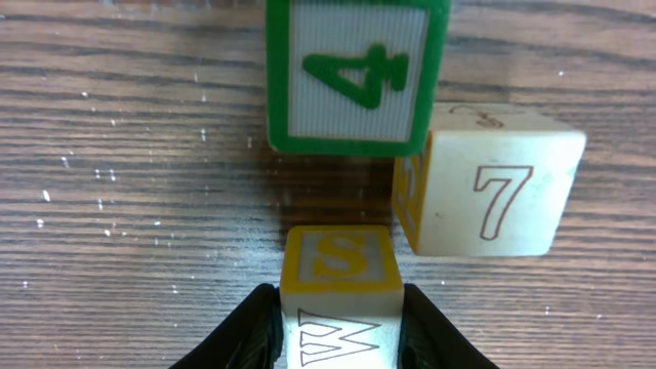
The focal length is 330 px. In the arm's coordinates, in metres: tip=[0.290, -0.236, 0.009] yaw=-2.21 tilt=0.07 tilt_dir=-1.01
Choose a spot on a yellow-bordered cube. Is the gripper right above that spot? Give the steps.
Yellow-bordered cube: at (340, 269)
Where the gripper would land: (326, 303)
Gap right in the picture ≈ 0.003 m
Gap up in the picture ≈ 0.015 m
Picture right, in the arm's axes = (cos(yaw), sin(yaw)) = (cos(-2.21), sin(-2.21)) = (-0.597, -0.803)
Picture up, in the arm's axes = (-sin(yaw), cos(yaw)) = (0.803, -0.597)
Move = gap right × picture right + gap up × picture up = 0.003 × (-0.597, -0.803) + 0.015 × (0.803, -0.597) = (0.010, -0.011) m
New position = tip + move = (0.290, -0.236) + (0.010, -0.011) = (0.300, -0.247) m
Distance to move = √(0.010² + (-0.011)²) = 0.015 m
Lined up (within 0.02 m)? 0.015 < 0.02, so yes
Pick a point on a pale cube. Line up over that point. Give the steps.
Pale cube: at (497, 195)
Where the gripper would land: (326, 303)
Gap right in the picture ≈ 0.034 m
Gap up in the picture ≈ 0.040 m
Picture right, in the arm's axes = (cos(yaw), sin(yaw)) = (cos(-2.21), sin(-2.21)) = (-0.597, -0.803)
Picture up, in the arm's axes = (-sin(yaw), cos(yaw)) = (0.803, -0.597)
Move = gap right × picture right + gap up × picture up = 0.034 × (-0.597, -0.803) + 0.040 × (0.803, -0.597) = (0.012, -0.051) m
New position = tip + move = (0.290, -0.236) + (0.012, -0.051) = (0.302, -0.287) m
Distance to move = √(0.012² + (-0.051)²) = 0.052 m
Lined up before the move (within 0.02 m)? 0.052 ≥ 0.02, so no
